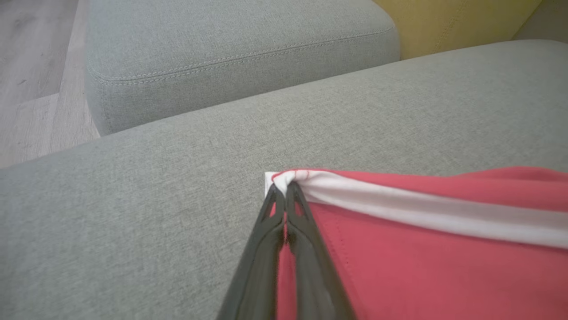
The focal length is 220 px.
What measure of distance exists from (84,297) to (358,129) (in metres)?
0.188

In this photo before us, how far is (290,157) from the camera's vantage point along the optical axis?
146mm

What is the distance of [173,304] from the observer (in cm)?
9.5

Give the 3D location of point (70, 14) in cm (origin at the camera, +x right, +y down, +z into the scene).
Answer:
(-117.1, -85.5, 109.4)

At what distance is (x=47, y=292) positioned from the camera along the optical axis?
0.096 meters

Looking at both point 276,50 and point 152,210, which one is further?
point 276,50

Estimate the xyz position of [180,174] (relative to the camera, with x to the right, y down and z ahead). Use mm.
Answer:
(-66, 2, 138)

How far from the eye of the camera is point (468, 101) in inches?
7.57

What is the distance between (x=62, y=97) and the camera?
2.355ft

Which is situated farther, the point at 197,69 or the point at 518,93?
the point at 197,69

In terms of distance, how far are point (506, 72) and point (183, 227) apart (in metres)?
0.361

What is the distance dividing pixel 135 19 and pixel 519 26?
0.785 m

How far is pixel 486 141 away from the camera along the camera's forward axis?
159 millimetres

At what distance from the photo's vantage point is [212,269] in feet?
0.341

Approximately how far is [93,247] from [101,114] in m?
0.256

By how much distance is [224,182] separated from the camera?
0.134 meters

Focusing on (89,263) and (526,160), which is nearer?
(89,263)
